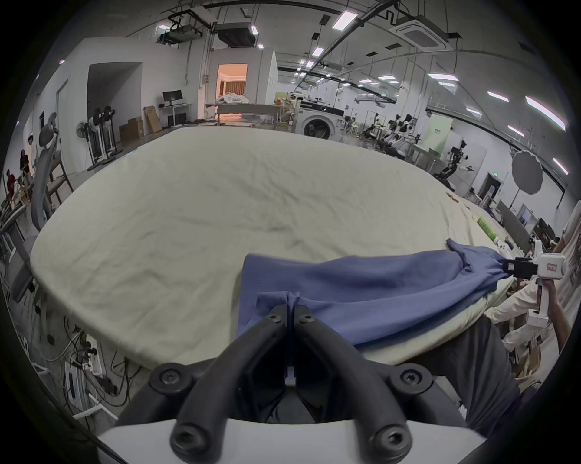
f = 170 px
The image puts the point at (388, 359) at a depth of 0.120 metres.
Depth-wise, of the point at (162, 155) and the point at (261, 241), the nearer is the point at (261, 241).
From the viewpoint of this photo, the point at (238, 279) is 0.193 metres away.
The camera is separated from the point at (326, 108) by 1.769 metres.
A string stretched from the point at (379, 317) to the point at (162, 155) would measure 0.703 metres.
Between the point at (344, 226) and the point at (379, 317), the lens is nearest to the point at (379, 317).
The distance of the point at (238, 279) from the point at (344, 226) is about 0.210 metres.
